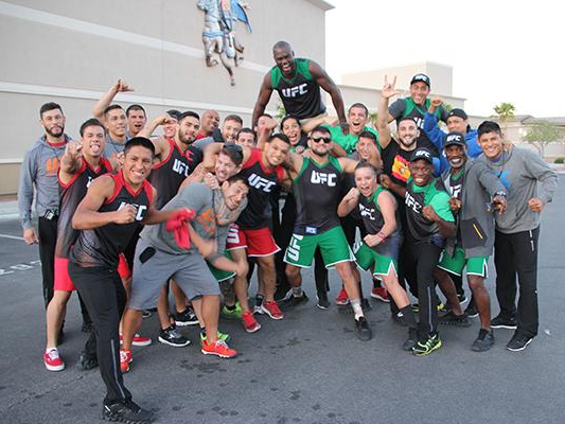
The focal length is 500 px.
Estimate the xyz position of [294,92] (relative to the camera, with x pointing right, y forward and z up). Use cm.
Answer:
(14, 593, 141)

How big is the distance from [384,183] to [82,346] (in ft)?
10.5

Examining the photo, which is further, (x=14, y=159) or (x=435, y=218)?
(x=14, y=159)

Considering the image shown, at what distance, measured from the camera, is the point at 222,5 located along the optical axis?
24122 mm

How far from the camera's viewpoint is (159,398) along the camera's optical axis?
11.3ft

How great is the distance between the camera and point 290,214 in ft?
18.9

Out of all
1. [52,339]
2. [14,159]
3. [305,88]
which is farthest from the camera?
[14,159]

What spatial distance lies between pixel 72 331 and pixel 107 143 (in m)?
1.82

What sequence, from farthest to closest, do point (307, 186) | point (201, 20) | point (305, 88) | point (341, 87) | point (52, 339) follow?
point (341, 87)
point (201, 20)
point (305, 88)
point (307, 186)
point (52, 339)

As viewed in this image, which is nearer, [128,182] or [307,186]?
[128,182]

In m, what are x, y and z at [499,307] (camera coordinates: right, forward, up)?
(2.23, 5.15, -0.98)

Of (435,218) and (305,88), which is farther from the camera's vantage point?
(305,88)

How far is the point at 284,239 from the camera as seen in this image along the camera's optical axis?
581 centimetres

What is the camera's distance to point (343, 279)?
495 centimetres

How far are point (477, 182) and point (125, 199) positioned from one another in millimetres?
2824

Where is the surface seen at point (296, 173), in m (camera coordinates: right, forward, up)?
(0.14, 4.96, 0.38)

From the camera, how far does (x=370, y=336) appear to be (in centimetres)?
456

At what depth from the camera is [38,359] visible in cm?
408

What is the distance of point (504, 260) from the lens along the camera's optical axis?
458 cm

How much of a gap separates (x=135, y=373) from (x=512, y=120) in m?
71.9

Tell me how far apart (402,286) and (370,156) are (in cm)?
135

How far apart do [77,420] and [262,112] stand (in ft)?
13.4

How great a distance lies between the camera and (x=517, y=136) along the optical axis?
2478 inches
